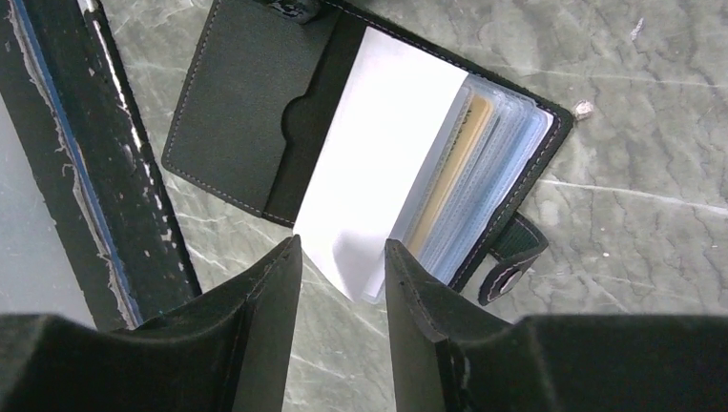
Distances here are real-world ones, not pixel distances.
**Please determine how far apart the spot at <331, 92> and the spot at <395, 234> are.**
Around 67 mm.

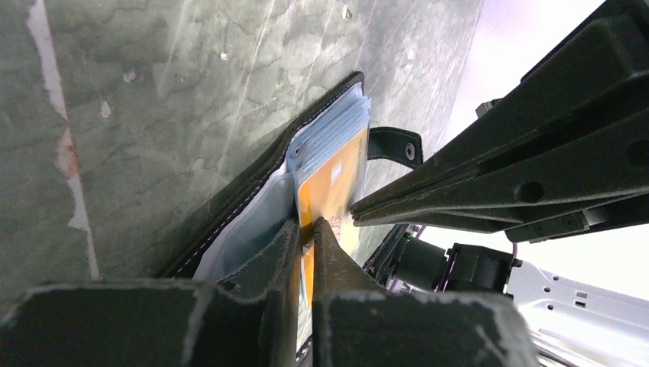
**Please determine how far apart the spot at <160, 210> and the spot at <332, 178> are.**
Around 76 mm.

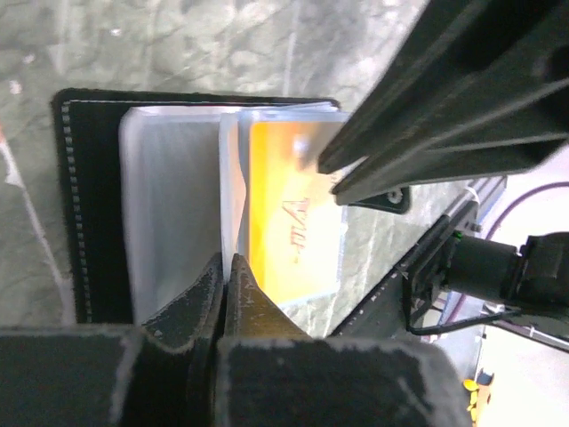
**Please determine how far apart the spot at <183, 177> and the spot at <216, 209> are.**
Around 18 mm.

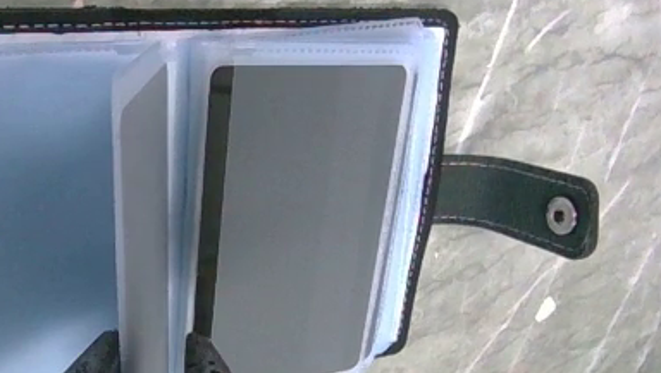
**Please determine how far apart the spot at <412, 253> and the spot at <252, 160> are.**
Around 72 mm.

